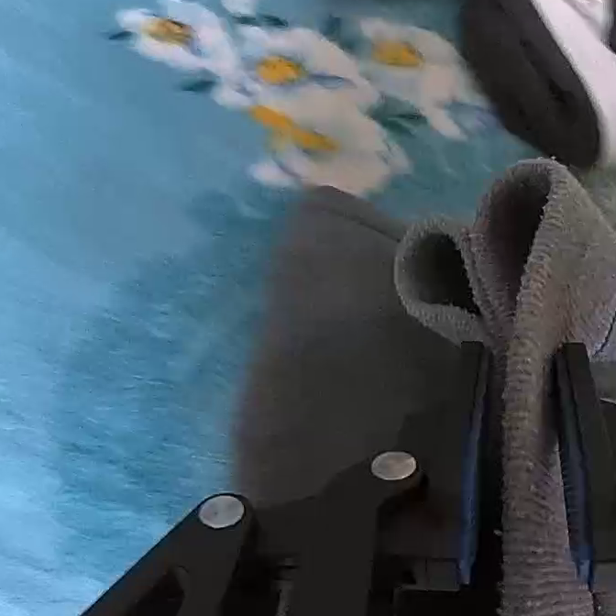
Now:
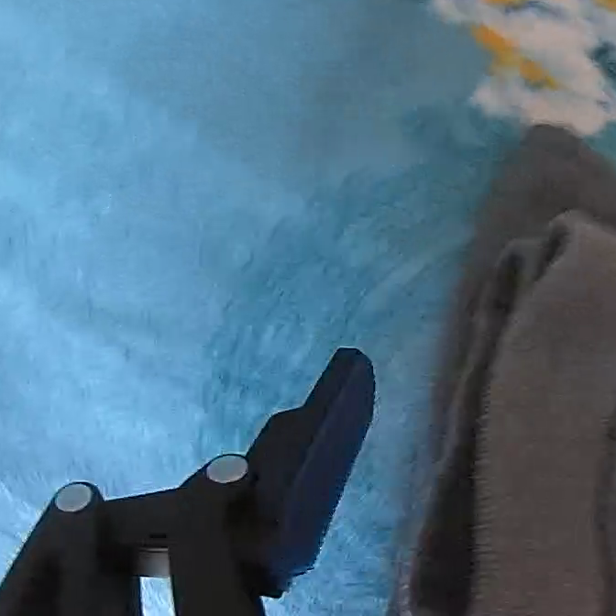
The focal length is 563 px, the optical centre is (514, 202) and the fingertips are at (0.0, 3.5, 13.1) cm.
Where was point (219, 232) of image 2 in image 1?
[51, 324]
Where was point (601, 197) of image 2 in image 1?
[373, 244]
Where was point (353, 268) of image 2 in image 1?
[162, 342]
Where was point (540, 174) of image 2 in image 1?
[314, 234]
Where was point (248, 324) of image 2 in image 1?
[84, 400]
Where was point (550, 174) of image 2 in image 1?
[323, 232]
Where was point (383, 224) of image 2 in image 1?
[183, 301]
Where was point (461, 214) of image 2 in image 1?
[251, 283]
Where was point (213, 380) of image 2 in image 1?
[63, 450]
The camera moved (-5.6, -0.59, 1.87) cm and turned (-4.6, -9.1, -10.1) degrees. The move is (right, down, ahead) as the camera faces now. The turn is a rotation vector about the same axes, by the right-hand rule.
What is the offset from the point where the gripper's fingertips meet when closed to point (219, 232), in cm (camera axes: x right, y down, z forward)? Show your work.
Same point in image 1: (51, 324)
Lens distortion: too large to triangulate
Depth ≈ 16.3 cm
Right of the camera ≈ -9.5 cm
Down from the camera ≈ 1.0 cm
Offset = (right, down, depth) - fingertips = (-9.5, 1.0, 16.3) - (0.0, 3.5, 13.1) = (-9.5, -2.5, 3.2) cm
Between the fingers? no
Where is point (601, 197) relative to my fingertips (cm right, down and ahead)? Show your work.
Same point in image 1: (373, 244)
Lens distortion: small
With the camera's turn undone = (373, 244) rotated by (4.6, 9.1, 10.1) degrees = (464, 181)
Parallax in x = 464 - 601 = -137 px
Pixels from centre = 464 - 514 = -50 px
Depth = (focal length × move right - pixels from centre × move ahead) / parallax = (563 × (-5.6) - (-50) × 1.87) / (-137) = (-3152.8 - (-93.5)) / (-137) = -3059.3 / (-137) = 22.3 cm
Right of the camera = (x - centre x) × depth / focal length = (601 - 514) × 22.3 / 563 = 3.4 cm
Down from the camera = (y - centre y) × depth / focal length = (197 - 202) × 22.3 / 563 = -0.2 cm
Offset = (right, down, depth) - fingertips = (3.4, -0.2, 22.3) - (0.0, 3.5, 13.1) = (3.4, -3.7, 9.2) cm
Between the fingers? no
